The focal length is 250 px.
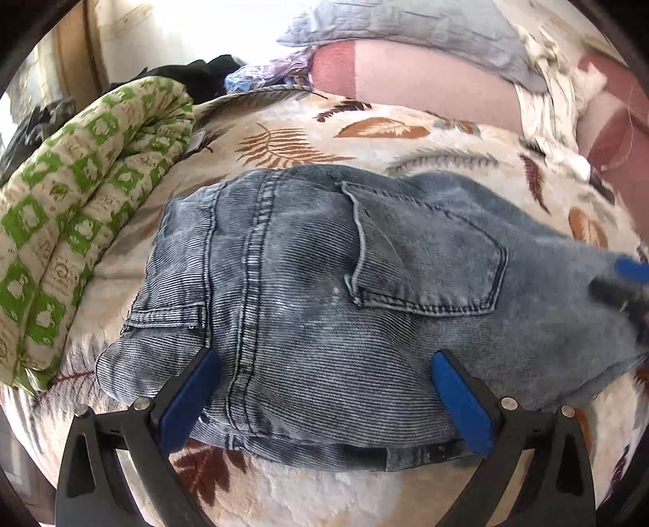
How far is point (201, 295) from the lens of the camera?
0.380 ft

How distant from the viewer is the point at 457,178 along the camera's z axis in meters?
0.212

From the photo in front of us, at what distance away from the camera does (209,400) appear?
9.0 cm

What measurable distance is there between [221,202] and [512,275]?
0.210 meters

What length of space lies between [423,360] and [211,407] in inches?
3.90

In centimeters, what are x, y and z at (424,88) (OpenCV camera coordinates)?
(22.1, -42.0, 39.4)

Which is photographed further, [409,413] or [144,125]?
[144,125]

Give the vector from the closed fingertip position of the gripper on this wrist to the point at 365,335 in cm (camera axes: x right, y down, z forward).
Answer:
(1.8, -1.1, -2.6)

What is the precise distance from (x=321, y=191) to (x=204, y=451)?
0.547ft

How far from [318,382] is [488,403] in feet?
0.215

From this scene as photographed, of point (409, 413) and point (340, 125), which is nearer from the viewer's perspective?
point (409, 413)

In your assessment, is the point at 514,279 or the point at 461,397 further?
the point at 514,279

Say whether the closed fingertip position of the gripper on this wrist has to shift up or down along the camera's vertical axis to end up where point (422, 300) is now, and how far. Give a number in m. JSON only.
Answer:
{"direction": "up", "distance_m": 0.023}

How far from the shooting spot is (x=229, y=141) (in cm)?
31.6

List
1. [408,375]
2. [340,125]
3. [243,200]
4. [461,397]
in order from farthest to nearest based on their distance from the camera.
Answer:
1. [340,125]
2. [243,200]
3. [408,375]
4. [461,397]

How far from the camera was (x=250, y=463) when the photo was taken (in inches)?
3.87

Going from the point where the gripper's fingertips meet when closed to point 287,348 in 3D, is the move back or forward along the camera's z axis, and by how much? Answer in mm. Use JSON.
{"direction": "back", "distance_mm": 28}

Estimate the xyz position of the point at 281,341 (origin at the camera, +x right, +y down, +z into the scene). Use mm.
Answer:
(-18, 27, 104)

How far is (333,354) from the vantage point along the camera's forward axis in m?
0.100

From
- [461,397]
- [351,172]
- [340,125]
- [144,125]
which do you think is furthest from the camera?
[340,125]

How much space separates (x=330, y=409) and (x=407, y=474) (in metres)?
0.064

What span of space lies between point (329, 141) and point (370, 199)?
216 mm

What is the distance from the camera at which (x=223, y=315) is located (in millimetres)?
111

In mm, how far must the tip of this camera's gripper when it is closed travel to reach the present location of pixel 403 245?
74

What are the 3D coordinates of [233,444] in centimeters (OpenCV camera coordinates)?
(-4.3, 7.8, 9.3)

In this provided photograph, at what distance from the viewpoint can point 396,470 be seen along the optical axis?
0.091m

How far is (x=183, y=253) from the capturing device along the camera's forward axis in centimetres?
13.1
